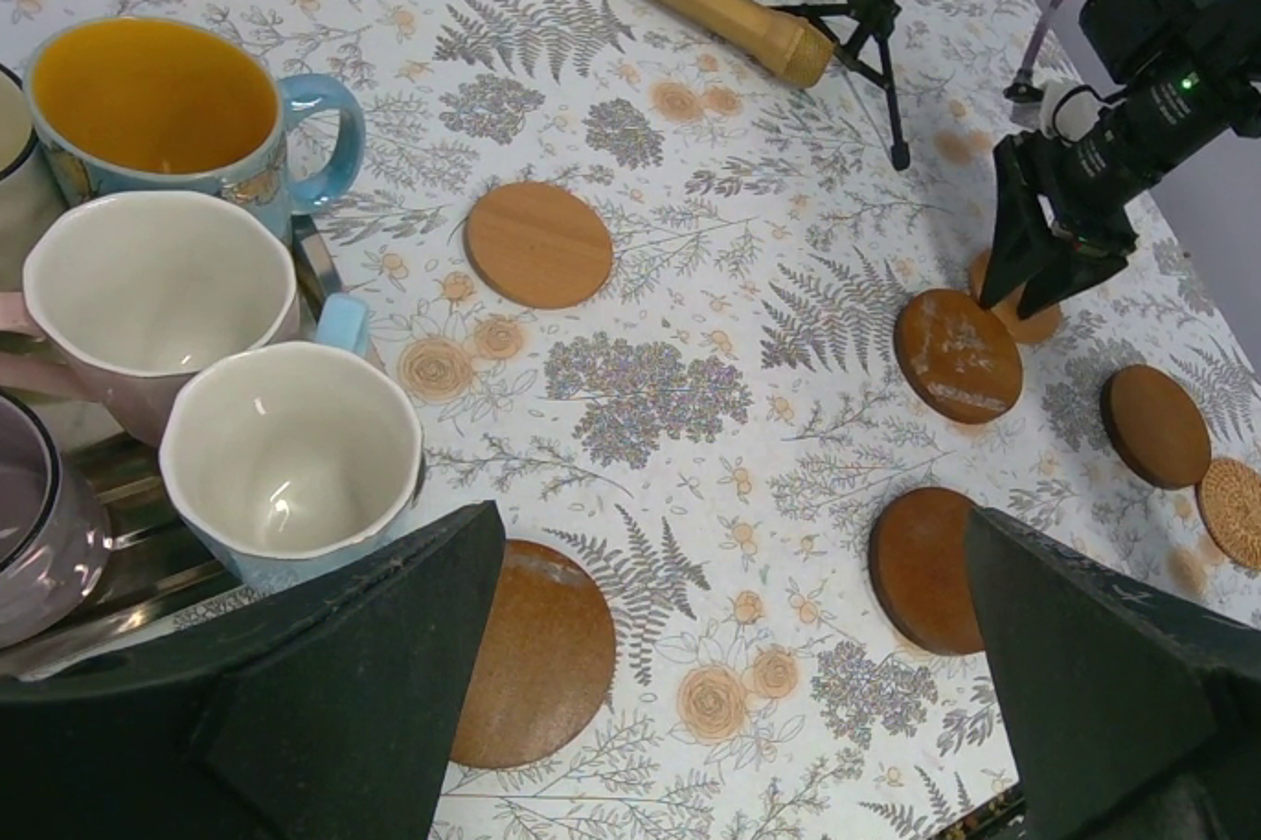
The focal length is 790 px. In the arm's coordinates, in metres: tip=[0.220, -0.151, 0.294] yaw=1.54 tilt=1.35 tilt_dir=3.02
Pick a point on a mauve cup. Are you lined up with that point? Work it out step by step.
Mauve cup: at (63, 515)
Where the gripper would land, going straight down: (511, 699)
Error right in the image ≈ -0.175 m
Error up in the image ≈ 0.046 m
Image right, in the arm's axes = (cos(yaw), sin(yaw)) = (cos(1.54), sin(1.54)) = (0.031, 1.000)
Image up, in the arm's axes = (-sin(yaw), cos(yaw)) = (-1.000, 0.031)
Move = error right × image right + error up × image up = -0.175 × (0.031, 1.000) + 0.046 × (-1.000, 0.031) = (-0.051, -0.174) m
Target = tip + move = (0.220, -0.151) + (-0.051, -0.174) = (0.169, -0.325) m
Distance to move = √((-0.051)² + (-0.174)²) = 0.181 m
Lined up (within 0.02 m)? 0.181 ≥ 0.02, so no
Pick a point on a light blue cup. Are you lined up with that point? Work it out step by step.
Light blue cup: at (166, 113)
Where the gripper would land, going straight down: (511, 699)
Error right in the image ≈ -0.195 m
Error up in the image ≈ 0.234 m
Image right, in the arm's axes = (cos(yaw), sin(yaw)) = (cos(1.54), sin(1.54)) = (0.031, 1.000)
Image up, in the arm's axes = (-sin(yaw), cos(yaw)) = (-1.000, 0.031)
Move = error right × image right + error up × image up = -0.195 × (0.031, 1.000) + 0.234 × (-1.000, 0.031) = (-0.240, -0.188) m
Target = tip + move = (0.220, -0.151) + (-0.240, -0.188) = (-0.020, -0.339) m
Distance to move = √((-0.240)² + (-0.188)²) = 0.305 m
Lined up (within 0.02 m)? 0.305 ≥ 0.02, so no
